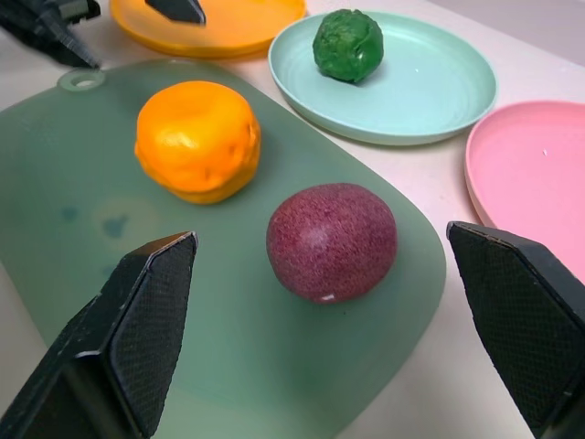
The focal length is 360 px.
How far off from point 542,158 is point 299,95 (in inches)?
7.73

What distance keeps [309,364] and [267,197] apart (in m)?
0.11

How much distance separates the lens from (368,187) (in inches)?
9.77

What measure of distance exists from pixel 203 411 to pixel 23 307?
10.9 cm

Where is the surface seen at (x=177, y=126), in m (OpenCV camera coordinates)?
(-0.057, -0.048, 0.186)

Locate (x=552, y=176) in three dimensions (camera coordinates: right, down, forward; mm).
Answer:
(195, -32, 262)

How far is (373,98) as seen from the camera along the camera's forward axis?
31.1 centimetres

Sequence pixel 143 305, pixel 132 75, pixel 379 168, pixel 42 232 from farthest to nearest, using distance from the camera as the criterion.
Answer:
pixel 132 75 > pixel 379 168 > pixel 42 232 > pixel 143 305

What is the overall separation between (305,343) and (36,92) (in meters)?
0.29

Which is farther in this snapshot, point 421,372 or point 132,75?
point 132,75

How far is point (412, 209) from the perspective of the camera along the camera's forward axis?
0.785ft

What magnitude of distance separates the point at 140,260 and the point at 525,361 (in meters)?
0.08

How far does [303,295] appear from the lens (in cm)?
16.9

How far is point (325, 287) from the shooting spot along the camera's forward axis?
16.2 centimetres

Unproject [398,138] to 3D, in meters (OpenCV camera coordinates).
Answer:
(0.081, -0.058, 0.261)

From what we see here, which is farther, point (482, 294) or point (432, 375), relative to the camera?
point (432, 375)

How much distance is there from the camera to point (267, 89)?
12.44 inches

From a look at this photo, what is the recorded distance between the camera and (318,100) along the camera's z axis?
0.999ft

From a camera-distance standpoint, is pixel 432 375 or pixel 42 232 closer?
pixel 432 375

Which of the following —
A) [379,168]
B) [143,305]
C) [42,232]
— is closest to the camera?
[143,305]

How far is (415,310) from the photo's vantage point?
7.68 inches

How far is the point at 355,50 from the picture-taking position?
0.29 m

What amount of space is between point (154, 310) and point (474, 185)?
0.722ft
